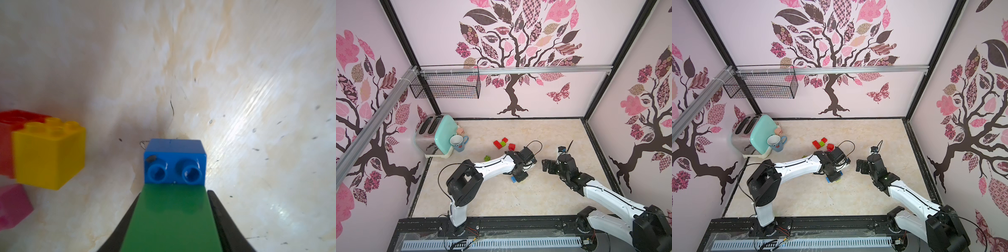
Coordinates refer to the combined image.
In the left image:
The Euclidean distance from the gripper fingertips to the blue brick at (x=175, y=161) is 3 centimeters.
